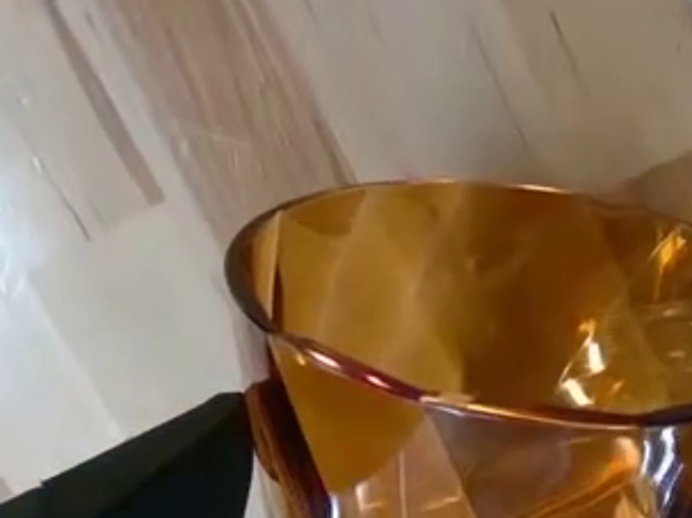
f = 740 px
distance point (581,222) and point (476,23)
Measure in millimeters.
42 millimetres
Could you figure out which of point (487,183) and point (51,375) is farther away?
point (51,375)
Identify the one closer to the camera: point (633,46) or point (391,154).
point (633,46)
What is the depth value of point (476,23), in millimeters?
139 millimetres
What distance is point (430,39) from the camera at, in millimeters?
143 millimetres
